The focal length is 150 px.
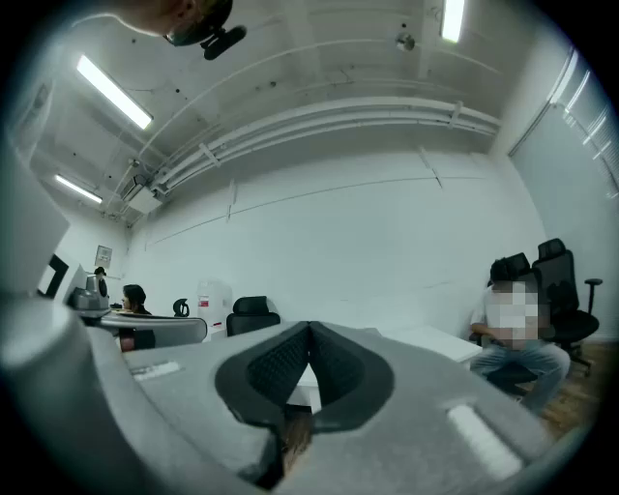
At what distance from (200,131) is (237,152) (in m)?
0.872

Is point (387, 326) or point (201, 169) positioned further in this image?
point (201, 169)

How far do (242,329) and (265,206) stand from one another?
4.204 feet

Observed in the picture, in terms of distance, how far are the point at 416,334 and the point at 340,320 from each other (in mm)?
588

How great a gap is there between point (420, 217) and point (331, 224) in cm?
87.8

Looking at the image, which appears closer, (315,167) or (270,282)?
(270,282)

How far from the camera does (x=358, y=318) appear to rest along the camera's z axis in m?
1.090

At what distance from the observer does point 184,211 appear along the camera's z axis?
1963 mm

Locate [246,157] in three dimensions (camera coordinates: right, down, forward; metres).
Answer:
(-1.038, -1.448, 1.982)

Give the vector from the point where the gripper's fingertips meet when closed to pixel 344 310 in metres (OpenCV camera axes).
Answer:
(0.278, 0.460, 1.024)

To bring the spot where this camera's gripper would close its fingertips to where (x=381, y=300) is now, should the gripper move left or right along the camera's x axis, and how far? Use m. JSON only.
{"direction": "right", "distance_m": 0.577}

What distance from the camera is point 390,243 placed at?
1205mm

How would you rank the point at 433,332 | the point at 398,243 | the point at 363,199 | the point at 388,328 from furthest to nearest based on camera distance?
the point at 363,199
the point at 398,243
the point at 388,328
the point at 433,332

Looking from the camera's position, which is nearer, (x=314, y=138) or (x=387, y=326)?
(x=387, y=326)

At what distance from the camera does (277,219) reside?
4.925ft

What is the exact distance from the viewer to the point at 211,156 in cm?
140.1

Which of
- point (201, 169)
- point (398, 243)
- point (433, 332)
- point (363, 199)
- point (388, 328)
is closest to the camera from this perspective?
point (433, 332)

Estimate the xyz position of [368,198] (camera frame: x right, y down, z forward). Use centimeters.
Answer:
(57.2, -49.7, 136.3)

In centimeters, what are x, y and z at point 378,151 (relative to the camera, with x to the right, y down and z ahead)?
(83.1, -120.7, 152.7)

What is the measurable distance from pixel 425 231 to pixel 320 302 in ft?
3.796

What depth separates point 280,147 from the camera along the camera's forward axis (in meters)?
1.875

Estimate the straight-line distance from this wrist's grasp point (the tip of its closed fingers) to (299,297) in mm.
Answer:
1192

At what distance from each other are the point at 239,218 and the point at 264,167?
796 millimetres

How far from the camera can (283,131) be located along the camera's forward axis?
4.278 feet

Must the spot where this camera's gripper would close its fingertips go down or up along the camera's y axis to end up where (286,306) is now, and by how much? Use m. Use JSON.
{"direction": "down", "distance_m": 0.466}

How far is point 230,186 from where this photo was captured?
1.807 m

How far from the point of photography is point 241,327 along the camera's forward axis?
1.127m
